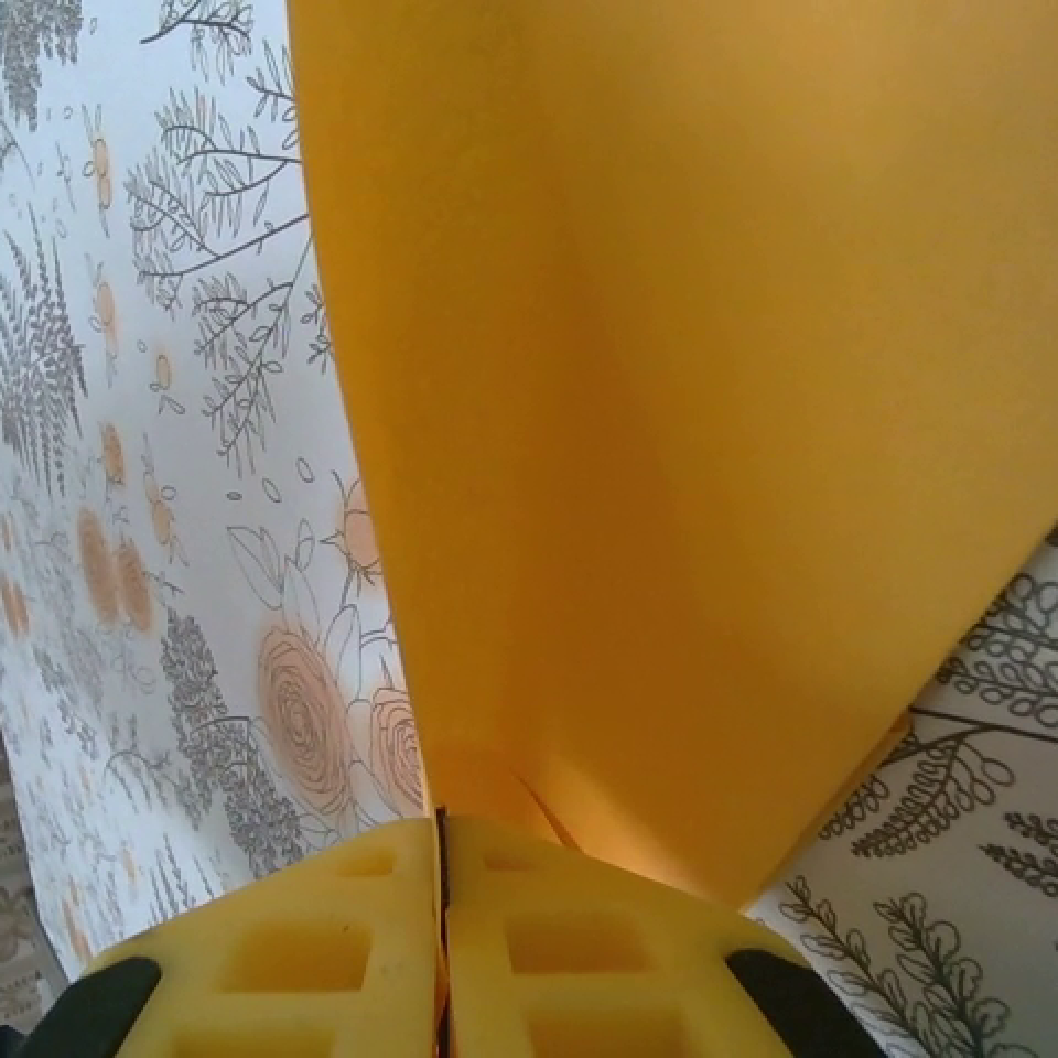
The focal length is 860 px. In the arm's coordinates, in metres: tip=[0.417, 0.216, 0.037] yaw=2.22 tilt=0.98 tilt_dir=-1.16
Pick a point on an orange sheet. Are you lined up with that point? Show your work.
Orange sheet: at (728, 307)
Where the gripper would land, going straight down: (535, 813)
Gap right in the image ≈ 0.018 m
Gap up in the image ≈ 0.057 m
Image right, in the arm's axes = (cos(yaw), sin(yaw)) = (cos(2.22), sin(2.22)) = (-0.605, 0.797)
Image up, in the arm's axes = (-sin(yaw), cos(yaw)) = (-0.797, -0.605)
Move = gap right × image right + gap up × image up = 0.018 × (-0.605, 0.797) + 0.057 × (-0.797, -0.605) = (-0.056, -0.020) m
Target = tip + move = (0.417, 0.216) + (-0.056, -0.020) = (0.361, 0.196) m
Length of the move = √((-0.056)² + (-0.020)²) = 0.059 m
Lined up (within 0.02 m)? 0.059 ≥ 0.02, so no
